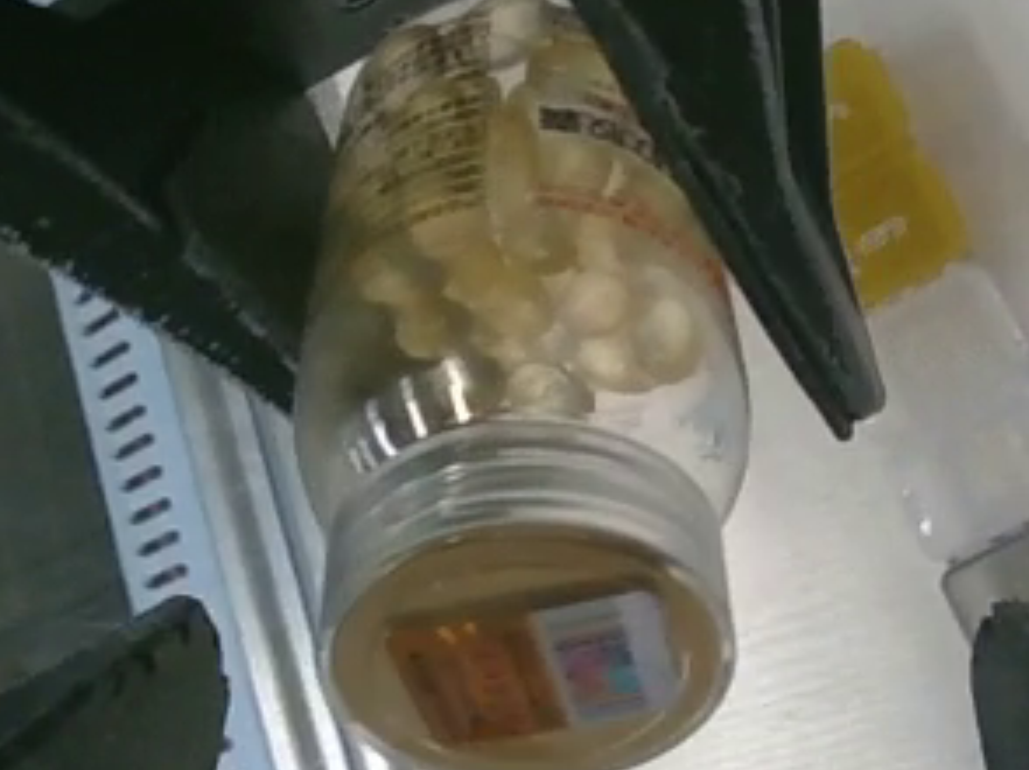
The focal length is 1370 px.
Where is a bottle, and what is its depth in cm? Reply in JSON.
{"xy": [519, 358], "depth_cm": 13.3}
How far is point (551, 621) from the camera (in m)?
0.123
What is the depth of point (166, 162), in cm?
15.7
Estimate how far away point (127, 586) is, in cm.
43.1
